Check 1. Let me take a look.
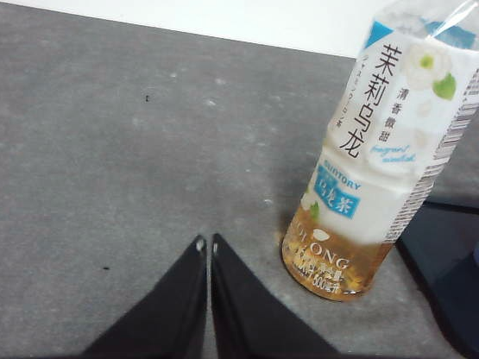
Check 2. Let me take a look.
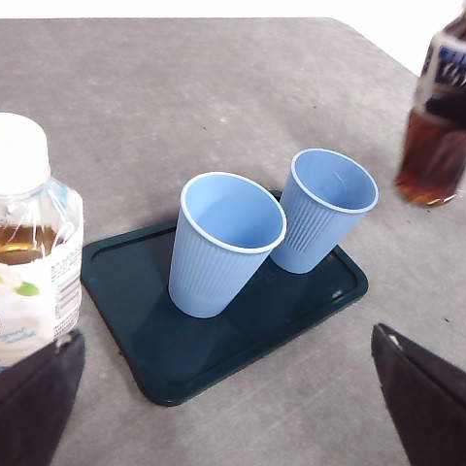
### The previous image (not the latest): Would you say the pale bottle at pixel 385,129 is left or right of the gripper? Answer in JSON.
{"result": "right"}

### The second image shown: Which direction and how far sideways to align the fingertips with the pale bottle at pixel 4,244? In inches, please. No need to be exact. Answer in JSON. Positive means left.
{"left_in": 4}

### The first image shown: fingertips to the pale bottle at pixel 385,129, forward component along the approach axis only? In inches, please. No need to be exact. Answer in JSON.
{"result_in": 3}

